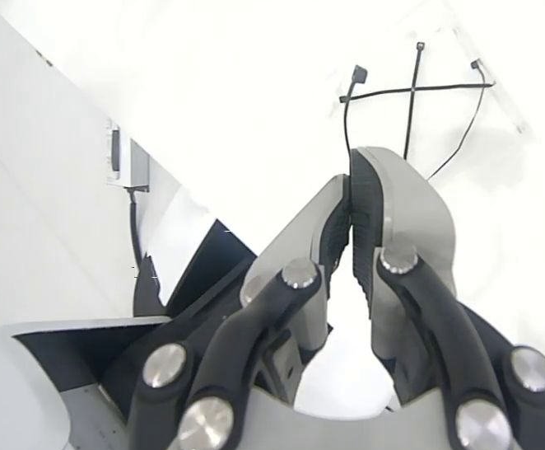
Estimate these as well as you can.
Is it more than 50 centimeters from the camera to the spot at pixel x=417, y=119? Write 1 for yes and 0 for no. 0
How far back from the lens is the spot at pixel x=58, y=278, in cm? 180.9 centimeters
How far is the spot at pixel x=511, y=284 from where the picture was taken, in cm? 21.1 centimeters
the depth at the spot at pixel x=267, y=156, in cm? 29.6 centimeters
